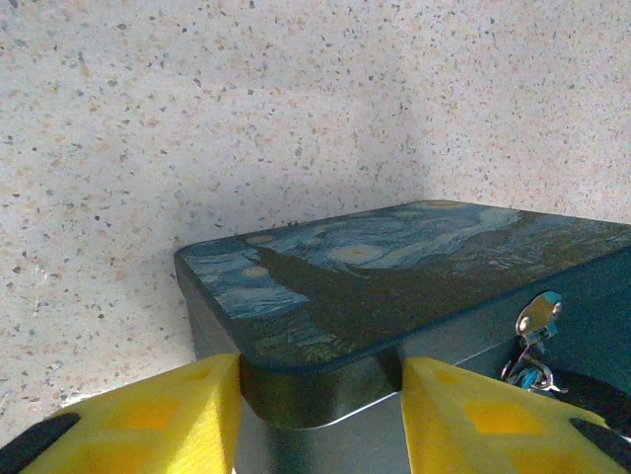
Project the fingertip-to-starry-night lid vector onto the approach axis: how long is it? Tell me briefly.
About 3.1cm, forward only.
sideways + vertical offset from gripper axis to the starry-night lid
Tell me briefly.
It needs 0.2cm left and 0.3cm up.
